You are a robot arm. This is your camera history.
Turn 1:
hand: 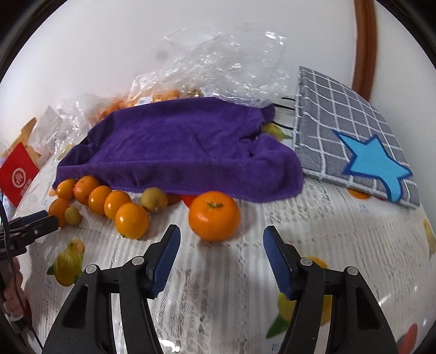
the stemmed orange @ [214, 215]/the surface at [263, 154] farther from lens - The surface at [263, 154].
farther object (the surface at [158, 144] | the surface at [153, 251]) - The surface at [158, 144].
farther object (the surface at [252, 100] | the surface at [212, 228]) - The surface at [252, 100].
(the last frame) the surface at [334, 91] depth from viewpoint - 0.261 m.
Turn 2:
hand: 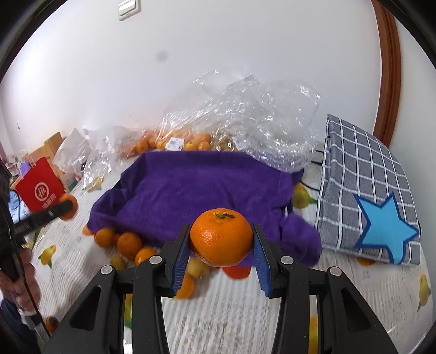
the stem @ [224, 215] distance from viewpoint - 0.105 m.
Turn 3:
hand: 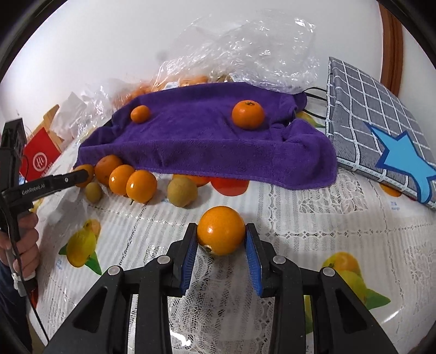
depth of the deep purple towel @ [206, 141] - 0.149 m.
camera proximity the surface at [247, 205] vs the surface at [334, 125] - The surface at [247, 205].
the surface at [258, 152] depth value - 0.142 m.
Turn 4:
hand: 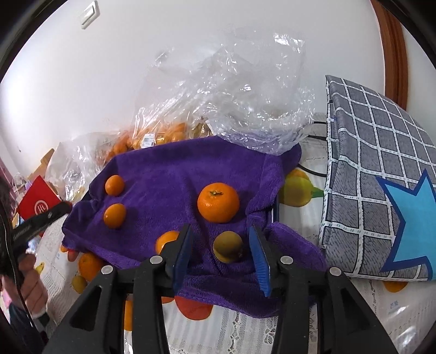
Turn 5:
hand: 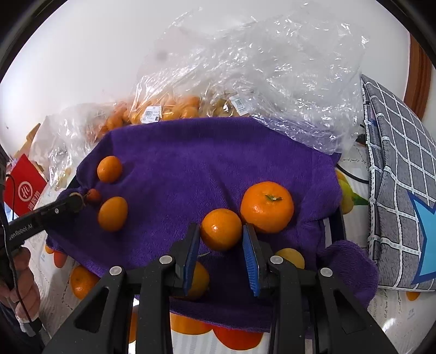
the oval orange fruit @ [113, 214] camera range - 0.141 m.
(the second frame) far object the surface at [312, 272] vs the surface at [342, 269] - The surface at [342, 269].
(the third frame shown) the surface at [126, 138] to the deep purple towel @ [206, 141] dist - 0.192 m.
